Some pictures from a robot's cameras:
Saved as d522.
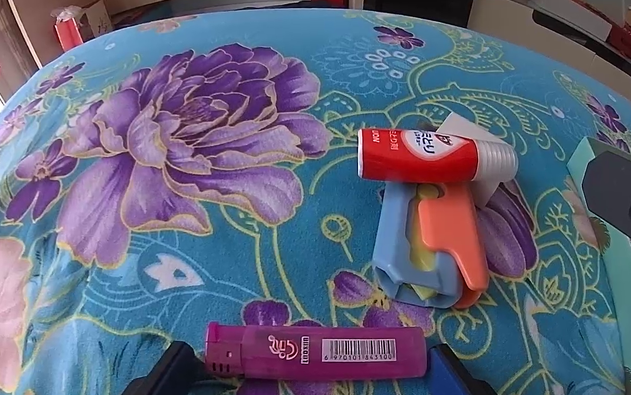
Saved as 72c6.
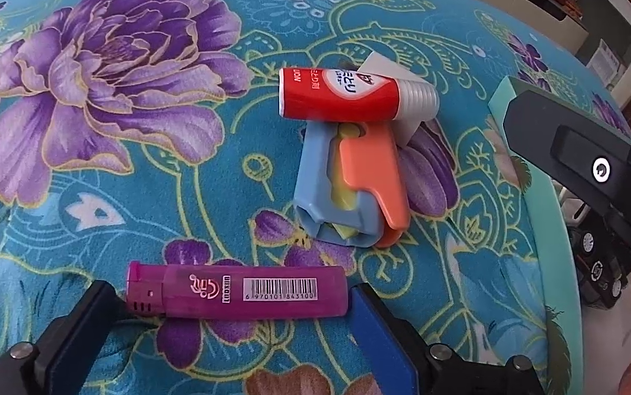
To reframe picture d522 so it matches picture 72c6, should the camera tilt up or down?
down
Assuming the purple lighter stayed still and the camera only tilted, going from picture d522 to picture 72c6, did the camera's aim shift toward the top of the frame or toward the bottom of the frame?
toward the bottom of the frame
